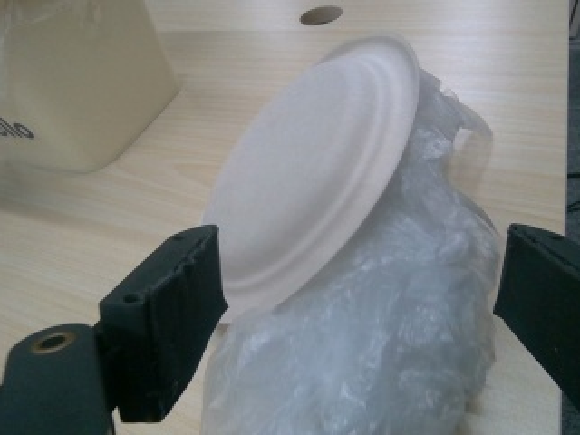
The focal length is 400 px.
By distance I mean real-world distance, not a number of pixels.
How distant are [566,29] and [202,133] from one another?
1.097 ft

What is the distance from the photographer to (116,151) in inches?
13.83

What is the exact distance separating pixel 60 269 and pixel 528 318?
29.0cm

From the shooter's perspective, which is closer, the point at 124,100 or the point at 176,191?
the point at 176,191

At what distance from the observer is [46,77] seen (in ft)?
0.950

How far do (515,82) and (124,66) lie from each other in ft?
1.048

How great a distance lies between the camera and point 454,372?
0.135m

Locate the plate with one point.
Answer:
[321,164]

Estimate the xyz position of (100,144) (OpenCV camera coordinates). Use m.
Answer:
(-0.155, -0.060, 0.338)

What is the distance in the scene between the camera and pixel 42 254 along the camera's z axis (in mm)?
297

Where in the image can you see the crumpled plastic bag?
(376,334)

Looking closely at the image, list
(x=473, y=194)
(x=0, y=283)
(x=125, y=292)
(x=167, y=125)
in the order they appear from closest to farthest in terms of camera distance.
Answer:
(x=125, y=292) → (x=473, y=194) → (x=0, y=283) → (x=167, y=125)

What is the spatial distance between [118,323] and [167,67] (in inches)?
14.45

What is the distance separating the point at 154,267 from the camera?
0.256 ft

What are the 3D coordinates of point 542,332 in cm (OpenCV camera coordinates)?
(5.2, 2.4, 7.6)

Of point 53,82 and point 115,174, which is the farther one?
point 115,174

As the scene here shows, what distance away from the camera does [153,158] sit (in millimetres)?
341

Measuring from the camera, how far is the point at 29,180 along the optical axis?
14.36 inches

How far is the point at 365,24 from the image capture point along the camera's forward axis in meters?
0.413
